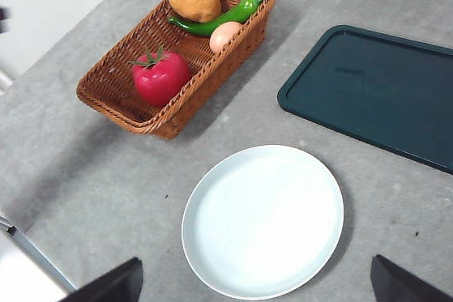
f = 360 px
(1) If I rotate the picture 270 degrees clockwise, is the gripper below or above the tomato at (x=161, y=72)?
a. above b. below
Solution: a.
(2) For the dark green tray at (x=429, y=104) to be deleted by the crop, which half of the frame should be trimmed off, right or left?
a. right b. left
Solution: a.
